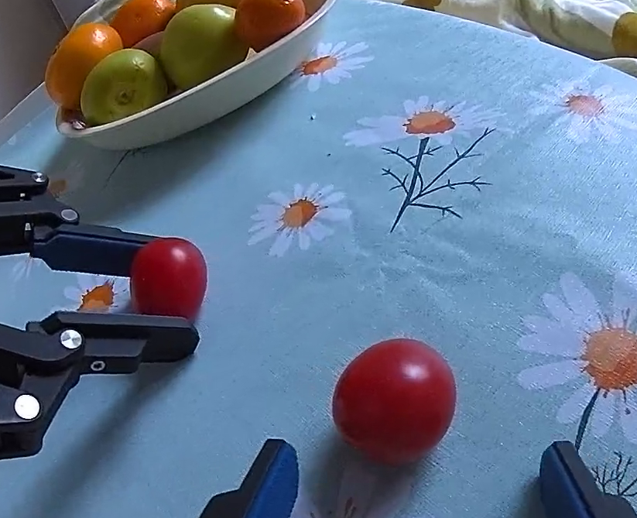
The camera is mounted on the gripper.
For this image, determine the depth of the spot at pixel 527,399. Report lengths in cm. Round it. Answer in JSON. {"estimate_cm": 12}
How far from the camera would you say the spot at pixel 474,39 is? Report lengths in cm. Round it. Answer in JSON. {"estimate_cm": 25}
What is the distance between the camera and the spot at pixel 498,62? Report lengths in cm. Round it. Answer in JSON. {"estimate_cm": 23}
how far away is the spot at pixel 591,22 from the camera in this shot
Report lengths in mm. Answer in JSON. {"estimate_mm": 513}
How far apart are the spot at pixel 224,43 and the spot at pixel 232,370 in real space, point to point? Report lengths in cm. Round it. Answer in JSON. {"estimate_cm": 18}
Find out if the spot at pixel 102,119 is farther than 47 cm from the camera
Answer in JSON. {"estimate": false}
